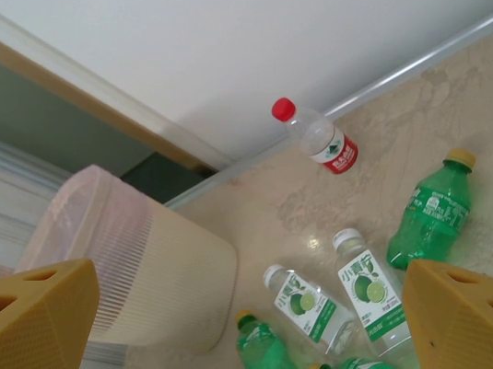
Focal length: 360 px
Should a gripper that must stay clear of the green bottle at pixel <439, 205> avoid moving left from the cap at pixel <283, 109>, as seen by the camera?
No.
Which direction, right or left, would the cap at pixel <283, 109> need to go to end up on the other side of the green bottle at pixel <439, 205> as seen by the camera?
Right.
